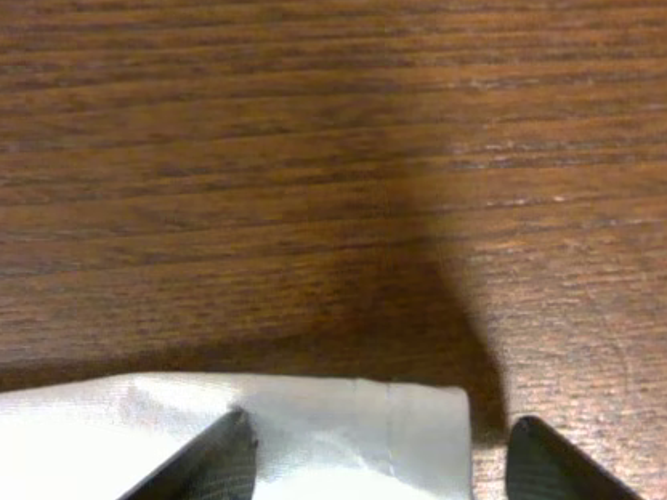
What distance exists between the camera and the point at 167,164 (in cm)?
10.0

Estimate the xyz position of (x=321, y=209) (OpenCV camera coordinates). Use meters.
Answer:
(-0.002, -0.008, 0.100)

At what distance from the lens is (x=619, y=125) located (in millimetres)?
98

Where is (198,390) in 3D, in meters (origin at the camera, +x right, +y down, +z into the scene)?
(-0.024, 0.026, 0.097)

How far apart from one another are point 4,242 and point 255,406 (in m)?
0.056

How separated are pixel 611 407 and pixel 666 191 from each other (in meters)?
0.046

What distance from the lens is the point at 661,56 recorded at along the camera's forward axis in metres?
0.097

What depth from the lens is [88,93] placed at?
0.099 meters

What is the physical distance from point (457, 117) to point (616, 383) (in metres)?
0.064

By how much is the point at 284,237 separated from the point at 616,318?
0.069m

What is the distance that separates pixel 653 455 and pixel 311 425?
0.073 meters

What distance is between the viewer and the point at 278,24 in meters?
0.097

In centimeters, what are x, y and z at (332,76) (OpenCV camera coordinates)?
(0.0, -3.3, 9.8)

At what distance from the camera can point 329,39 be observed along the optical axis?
0.097m

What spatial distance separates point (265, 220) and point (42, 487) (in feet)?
0.212

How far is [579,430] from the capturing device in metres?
0.104

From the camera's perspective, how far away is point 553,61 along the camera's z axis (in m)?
0.097

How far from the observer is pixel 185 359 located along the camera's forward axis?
103 millimetres
